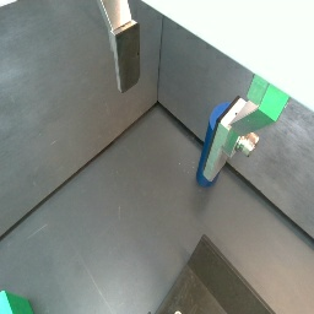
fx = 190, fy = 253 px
<question>If you stretched a string from the spot at (254, 238) straight to the spot at (184, 71), how long would it be?
(1) 0.516 m
(2) 1.043 m
(3) 0.256 m
(4) 2.106 m</question>
<answer>3</answer>
<question>If you stretched a string from the spot at (258, 68) straight to the spot at (128, 233), how long would it be?
(1) 0.257 m
(2) 0.140 m
(3) 0.041 m
(4) 0.076 m</question>
<answer>1</answer>
<question>If you stretched a string from the spot at (77, 290) straight to the spot at (34, 82), how long would it be?
(1) 0.237 m
(2) 0.115 m</question>
<answer>1</answer>
